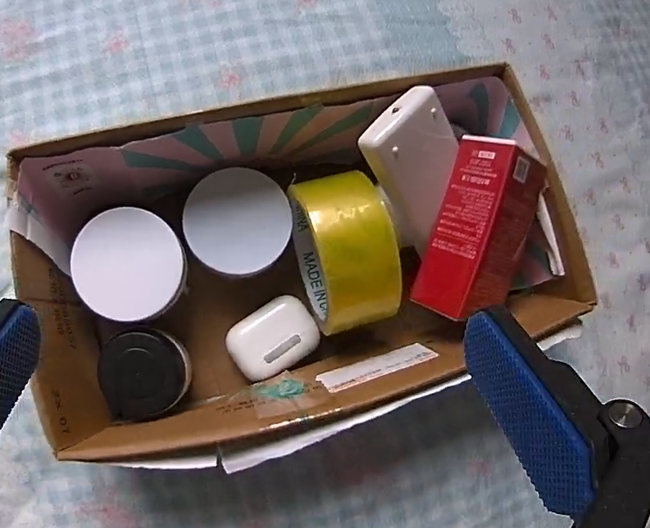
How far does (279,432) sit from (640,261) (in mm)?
368

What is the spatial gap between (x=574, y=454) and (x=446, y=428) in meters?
0.297

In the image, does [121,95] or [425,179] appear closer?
[425,179]

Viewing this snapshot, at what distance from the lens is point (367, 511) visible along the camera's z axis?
1.107 feet

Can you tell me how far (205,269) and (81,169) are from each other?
11.0 centimetres

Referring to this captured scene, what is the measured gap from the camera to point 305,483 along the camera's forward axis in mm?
334

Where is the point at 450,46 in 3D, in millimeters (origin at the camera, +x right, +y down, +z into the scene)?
(116, -186, 408)

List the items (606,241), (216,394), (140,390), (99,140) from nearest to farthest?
(99,140)
(140,390)
(216,394)
(606,241)

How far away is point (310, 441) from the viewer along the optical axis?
0.251m

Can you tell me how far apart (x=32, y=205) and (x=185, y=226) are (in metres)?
0.097

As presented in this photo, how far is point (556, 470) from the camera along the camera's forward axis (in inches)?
3.28

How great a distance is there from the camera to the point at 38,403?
0.226 m

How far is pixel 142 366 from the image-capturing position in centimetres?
28.3

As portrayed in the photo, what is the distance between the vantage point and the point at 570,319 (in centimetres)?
28.1

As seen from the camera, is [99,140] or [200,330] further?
[200,330]

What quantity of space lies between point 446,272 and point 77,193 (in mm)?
238

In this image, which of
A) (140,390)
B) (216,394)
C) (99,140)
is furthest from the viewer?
(216,394)

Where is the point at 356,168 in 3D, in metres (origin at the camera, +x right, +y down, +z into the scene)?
(0.023, -0.070, 0.369)

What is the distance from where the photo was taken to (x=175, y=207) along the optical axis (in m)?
0.342

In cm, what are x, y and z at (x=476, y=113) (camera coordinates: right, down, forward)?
(11.4, -10.6, 35.0)

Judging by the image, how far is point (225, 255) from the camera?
31.0cm

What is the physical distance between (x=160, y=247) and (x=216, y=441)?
120 mm

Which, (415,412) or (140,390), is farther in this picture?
(415,412)
